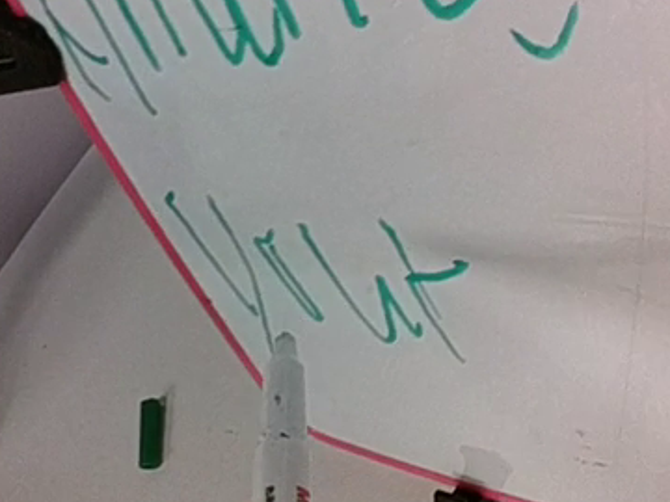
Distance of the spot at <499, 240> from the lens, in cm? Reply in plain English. Along the camera's viewing axis, the spot at <499, 240> is 13.7 cm out.
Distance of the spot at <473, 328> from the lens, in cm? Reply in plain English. Along the camera's viewing axis, the spot at <473, 328> is 16.5 cm out.
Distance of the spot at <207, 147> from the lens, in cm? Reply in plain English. Along the camera's viewing axis, the spot at <207, 147> is 17.1 cm out.
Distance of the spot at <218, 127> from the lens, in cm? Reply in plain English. Along the camera's viewing axis, the spot at <218, 127> is 16.2 cm out.
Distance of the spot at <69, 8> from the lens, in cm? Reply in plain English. Along the camera's viewing axis, the spot at <69, 8> is 15.8 cm out.
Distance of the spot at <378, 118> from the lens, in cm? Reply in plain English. Along the camera's viewing axis, the spot at <378, 118> is 13.1 cm out.
